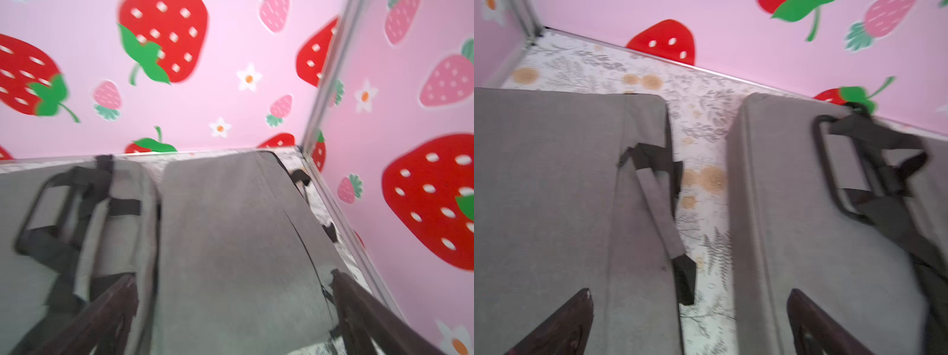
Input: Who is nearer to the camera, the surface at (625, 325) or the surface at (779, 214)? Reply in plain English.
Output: Looking at the surface at (625, 325) and the surface at (779, 214), the camera sits closer to the surface at (625, 325).
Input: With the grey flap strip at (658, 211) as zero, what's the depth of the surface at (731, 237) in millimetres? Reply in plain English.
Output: The depth offset of the surface at (731, 237) relative to the grey flap strip at (658, 211) is 44 millimetres.
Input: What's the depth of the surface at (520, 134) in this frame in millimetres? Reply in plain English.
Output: The photo places the surface at (520, 134) at a depth of 241 millimetres.
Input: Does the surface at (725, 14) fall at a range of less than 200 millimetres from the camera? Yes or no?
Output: no
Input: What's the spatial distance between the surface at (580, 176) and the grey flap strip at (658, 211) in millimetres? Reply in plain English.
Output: Measured point to point, the surface at (580, 176) and the grey flap strip at (658, 211) are 106 millimetres apart.
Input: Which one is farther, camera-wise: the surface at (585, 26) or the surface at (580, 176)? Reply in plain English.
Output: Of the surface at (585, 26) and the surface at (580, 176), the more remote from the camera is the surface at (585, 26).
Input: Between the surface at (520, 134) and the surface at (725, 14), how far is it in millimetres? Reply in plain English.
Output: The 3D distance between the surface at (725, 14) and the surface at (520, 134) comes to 373 millimetres.
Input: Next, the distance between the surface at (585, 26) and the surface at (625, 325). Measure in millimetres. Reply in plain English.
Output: The straight-line distance between the surface at (585, 26) and the surface at (625, 325) is 499 millimetres.
